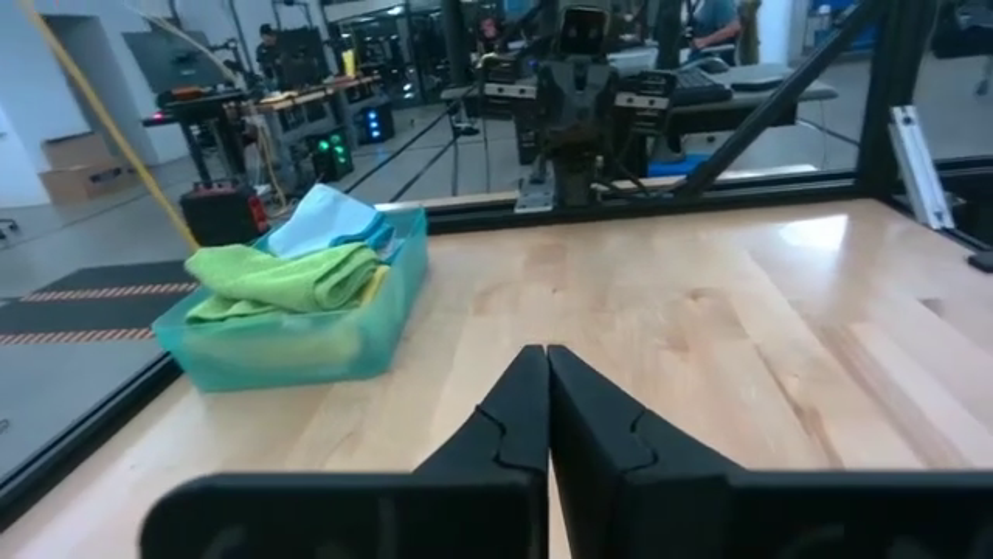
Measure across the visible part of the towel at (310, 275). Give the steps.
Real size ≈ 14.0 cm
Opposite edges: (204, 284), (376, 271)
Size in pixels = sqrt((376 - 204)^2 + (284 - 271)^2) = 172 px
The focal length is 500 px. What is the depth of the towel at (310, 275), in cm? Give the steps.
Depth = focal length * real size / size in pixels = 500 * 14.0 / 172 = 40.7 cm
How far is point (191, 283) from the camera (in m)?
2.894
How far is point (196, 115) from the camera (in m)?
3.430
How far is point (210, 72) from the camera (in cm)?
358.8
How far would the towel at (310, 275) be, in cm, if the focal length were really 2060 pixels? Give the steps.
Depth = focal length * real size / size in pixels = 2060 * 14.0 / 172 = 167.7 cm
